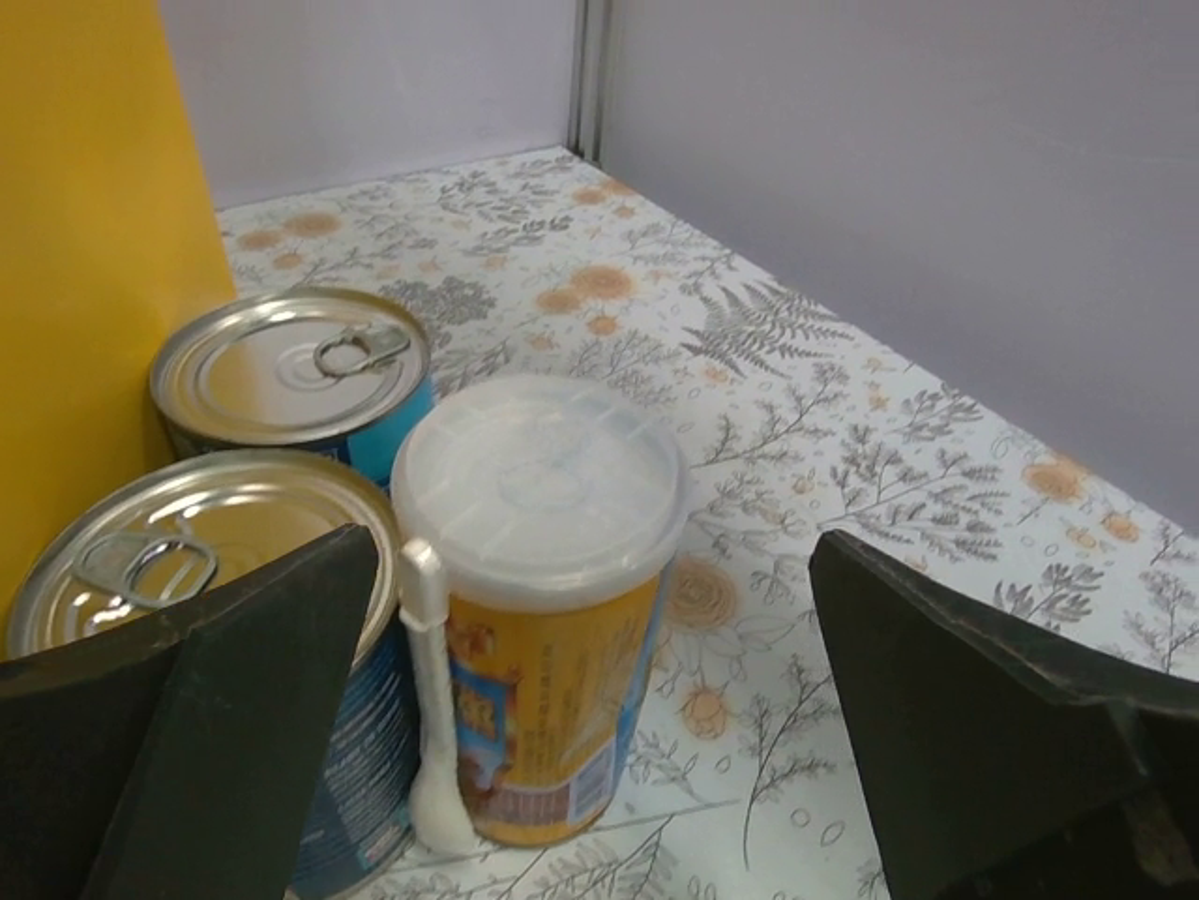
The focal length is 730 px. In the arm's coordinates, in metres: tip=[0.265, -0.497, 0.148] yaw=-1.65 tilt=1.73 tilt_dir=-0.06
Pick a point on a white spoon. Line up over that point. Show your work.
White spoon: pixel (443, 825)
Where the gripper would land: (584, 551)
Offset right in the image ≈ -0.028 m
Offset up in the image ≈ -0.013 m
Image right, in the arm's axes = (cos(yaw), sin(yaw)) = (cos(-1.65), sin(-1.65)) = (-0.079, -0.997)
Image up, in the arm's axes = (-sin(yaw), cos(yaw)) = (0.997, -0.079)
Move = offset right · image right + offset up · image up = -0.028 · (-0.079, -0.997) + (-0.013) · (0.997, -0.079) = (-0.011, 0.029) m
New position = tip + move = (0.265, -0.497) + (-0.011, 0.029) = (0.254, -0.468) m
Distance to move = √((-0.011)² + 0.029²) = 0.031 m
Already lined up (within 0.02 m)? 0.031 ≥ 0.02, so no
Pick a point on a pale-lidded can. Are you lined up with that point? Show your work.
Pale-lidded can: pixel (319, 370)
Where the gripper would land: (584, 551)
Offset right in the image ≈ -0.085 m
Offset up in the image ≈ 0.102 m
Image right, in the arm's axes = (cos(yaw), sin(yaw)) = (cos(-1.65), sin(-1.65)) = (-0.079, -0.997)
Image up, in the arm's axes = (-sin(yaw), cos(yaw)) = (0.997, -0.079)
Move = offset right · image right + offset up · image up = -0.085 · (-0.079, -0.997) + 0.102 · (0.997, -0.079) = (0.108, 0.077) m
New position = tip + move = (0.265, -0.497) + (0.108, 0.077) = (0.373, -0.420) m
Distance to move = √(0.108² + 0.077²) = 0.133 m
Lined up (within 0.02 m)? 0.133 ≥ 0.02, so no
